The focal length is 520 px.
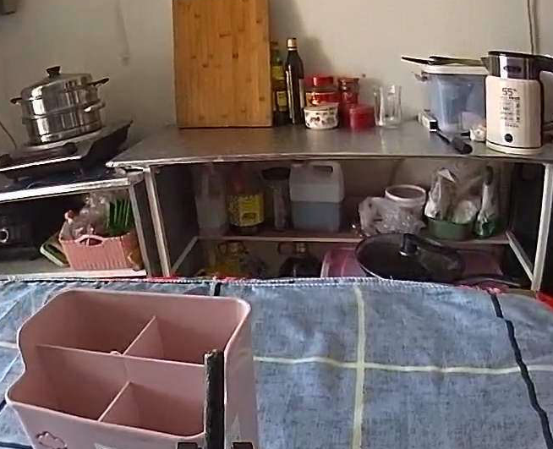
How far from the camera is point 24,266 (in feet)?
4.838

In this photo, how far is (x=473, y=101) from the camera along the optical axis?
1.341m

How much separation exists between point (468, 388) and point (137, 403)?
0.955 ft

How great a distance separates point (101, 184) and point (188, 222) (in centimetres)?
38.0

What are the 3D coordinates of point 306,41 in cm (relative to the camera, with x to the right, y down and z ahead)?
(10.5, -58.0, 156.9)

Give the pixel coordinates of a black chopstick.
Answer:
(214,405)

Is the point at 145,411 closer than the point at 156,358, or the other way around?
the point at 145,411

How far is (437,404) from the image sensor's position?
41.3cm

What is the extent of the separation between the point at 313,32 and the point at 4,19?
1.089 m

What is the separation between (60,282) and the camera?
687 millimetres

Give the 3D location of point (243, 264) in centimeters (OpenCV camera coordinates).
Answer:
(-11.0, 13.1, 171.4)

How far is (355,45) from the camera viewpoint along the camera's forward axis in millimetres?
1550

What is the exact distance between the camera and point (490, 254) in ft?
5.000

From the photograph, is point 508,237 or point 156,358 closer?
point 156,358

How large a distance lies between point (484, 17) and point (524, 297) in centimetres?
122.0

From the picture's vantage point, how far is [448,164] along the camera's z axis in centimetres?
138.6

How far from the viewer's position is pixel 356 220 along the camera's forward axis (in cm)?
163.5

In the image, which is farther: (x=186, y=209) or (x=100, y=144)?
(x=186, y=209)
